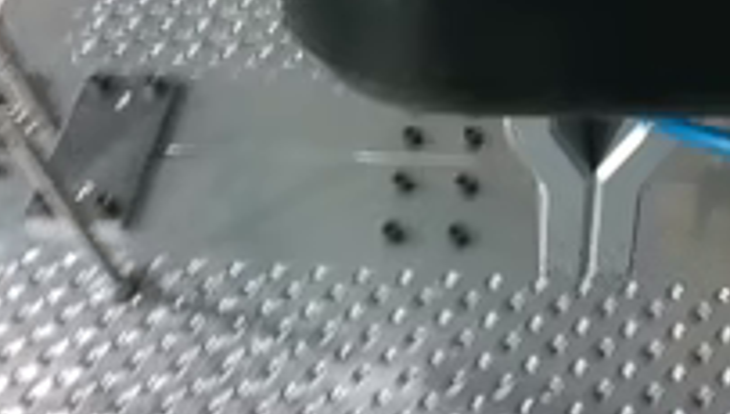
What is the true 3D distance from point [213, 297] to point [16, 343]?
a) 5.8 inches
b) 3.4 inches
Answer:
b
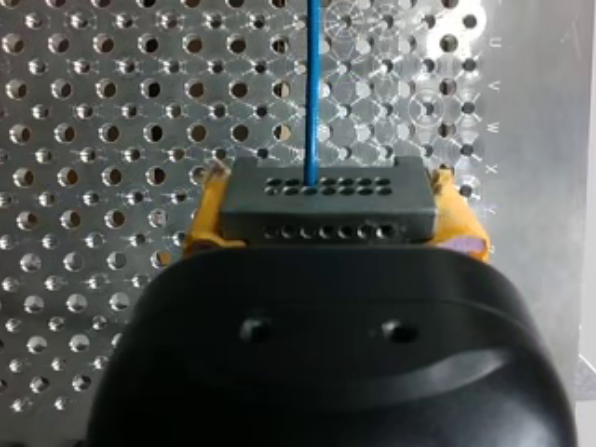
What is the true 3D distance from the connector at [326, 187] to point [587, 73]?
a) 14.2 inches
b) 8.5 inches
Answer:
b
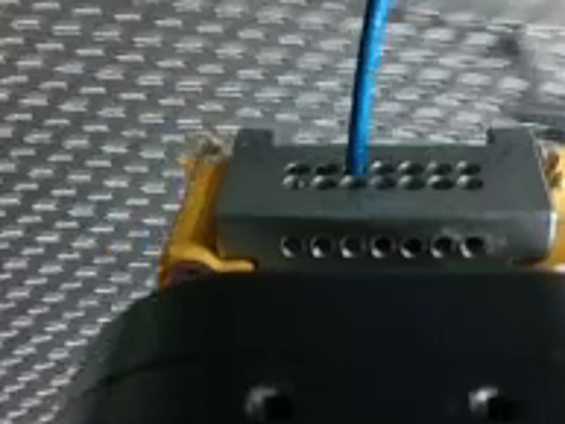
What is the true 3D distance from point [54, 133] to point [10, 238]?
a) 2.9 inches
b) 1.6 inches
Answer:
a
